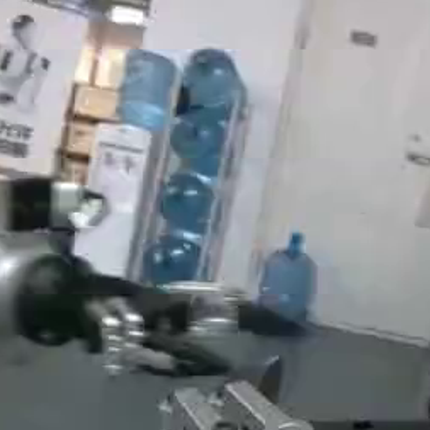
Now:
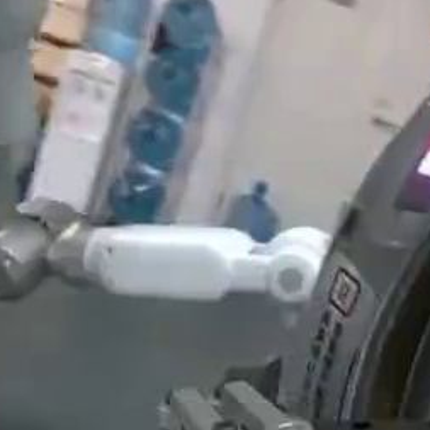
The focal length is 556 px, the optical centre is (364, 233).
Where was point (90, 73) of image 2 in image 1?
[119, 144]
